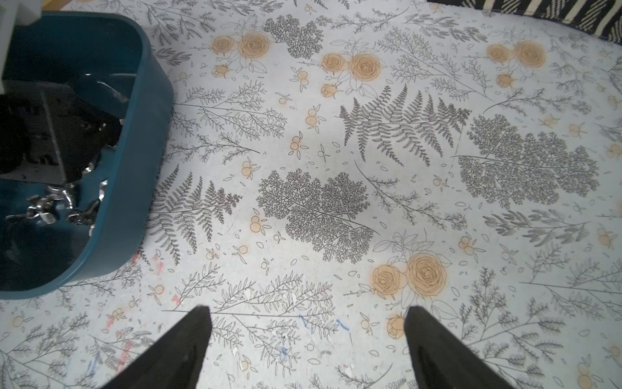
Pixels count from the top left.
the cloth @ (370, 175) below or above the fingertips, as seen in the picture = above
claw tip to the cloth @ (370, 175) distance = 17.8 centimetres
